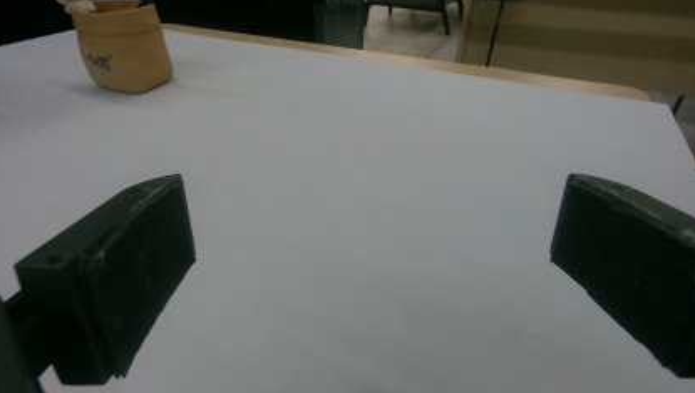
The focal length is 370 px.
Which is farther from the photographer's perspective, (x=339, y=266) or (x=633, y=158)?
(x=633, y=158)

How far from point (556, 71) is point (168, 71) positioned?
144.1 cm

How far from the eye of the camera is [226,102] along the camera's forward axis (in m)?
0.354

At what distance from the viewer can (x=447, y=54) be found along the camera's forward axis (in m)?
2.686

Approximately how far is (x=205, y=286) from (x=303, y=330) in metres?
0.057

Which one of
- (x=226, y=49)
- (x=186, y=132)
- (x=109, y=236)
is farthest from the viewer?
(x=226, y=49)

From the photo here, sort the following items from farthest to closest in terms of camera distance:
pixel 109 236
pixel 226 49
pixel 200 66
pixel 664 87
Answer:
pixel 664 87, pixel 226 49, pixel 200 66, pixel 109 236

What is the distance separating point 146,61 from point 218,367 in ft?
1.093

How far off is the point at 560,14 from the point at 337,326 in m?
1.512

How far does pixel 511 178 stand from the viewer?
0.812ft

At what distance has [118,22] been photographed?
1.087 feet

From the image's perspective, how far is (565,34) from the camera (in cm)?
129.8

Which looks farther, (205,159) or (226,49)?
(226,49)

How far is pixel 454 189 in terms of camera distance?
0.785 feet

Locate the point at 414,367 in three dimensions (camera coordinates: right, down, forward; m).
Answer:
(0.027, 0.068, 0.145)

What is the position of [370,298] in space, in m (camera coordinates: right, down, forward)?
(0.011, 0.048, 0.172)

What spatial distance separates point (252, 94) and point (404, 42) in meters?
2.879

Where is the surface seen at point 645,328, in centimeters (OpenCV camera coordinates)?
(5.7, 2.5, 7.0)

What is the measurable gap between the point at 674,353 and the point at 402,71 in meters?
0.396

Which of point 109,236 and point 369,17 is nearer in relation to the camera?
point 109,236

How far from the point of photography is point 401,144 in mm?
286

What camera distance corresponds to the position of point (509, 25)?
1.355m

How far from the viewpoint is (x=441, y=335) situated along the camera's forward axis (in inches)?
6.15
